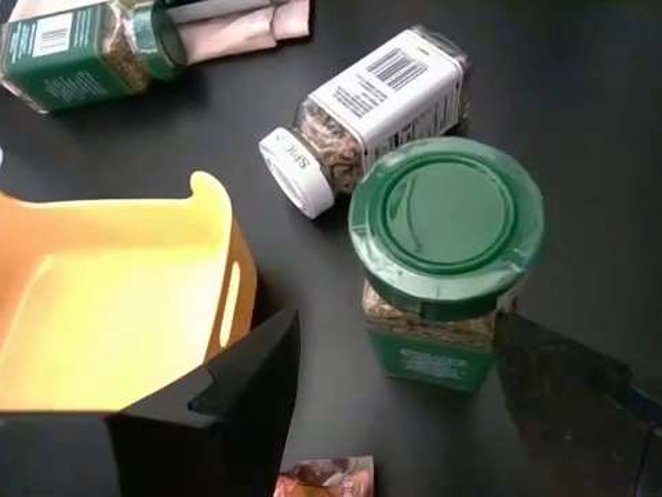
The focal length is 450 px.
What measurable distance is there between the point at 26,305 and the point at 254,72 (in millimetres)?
192

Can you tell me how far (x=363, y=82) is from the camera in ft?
0.704

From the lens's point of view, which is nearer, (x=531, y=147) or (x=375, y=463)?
(x=375, y=463)

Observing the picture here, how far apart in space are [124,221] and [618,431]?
217 mm

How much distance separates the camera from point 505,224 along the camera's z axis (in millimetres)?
99

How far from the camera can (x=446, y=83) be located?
21.1cm

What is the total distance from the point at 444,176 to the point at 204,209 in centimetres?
12.6

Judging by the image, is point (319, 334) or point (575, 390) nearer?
point (575, 390)

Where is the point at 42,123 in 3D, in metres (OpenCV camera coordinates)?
(-0.197, -0.085, 0.310)

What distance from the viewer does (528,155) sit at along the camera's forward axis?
0.230 meters

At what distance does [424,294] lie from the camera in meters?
0.096

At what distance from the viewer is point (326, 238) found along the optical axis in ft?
0.752

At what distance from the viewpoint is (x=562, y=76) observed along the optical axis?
0.819 feet

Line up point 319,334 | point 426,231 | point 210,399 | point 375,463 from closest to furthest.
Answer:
point 210,399, point 426,231, point 375,463, point 319,334

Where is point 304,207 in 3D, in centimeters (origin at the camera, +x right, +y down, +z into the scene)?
(-1.3, -2.0, 21.9)

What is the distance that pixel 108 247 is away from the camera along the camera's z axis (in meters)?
0.239

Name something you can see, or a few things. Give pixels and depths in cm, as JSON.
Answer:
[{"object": "white labelled bottle", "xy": [368, 118], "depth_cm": 20.4}, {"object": "green-lidded spice jar", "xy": [447, 256], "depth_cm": 9.8}]

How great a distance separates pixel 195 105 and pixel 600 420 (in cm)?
28.6
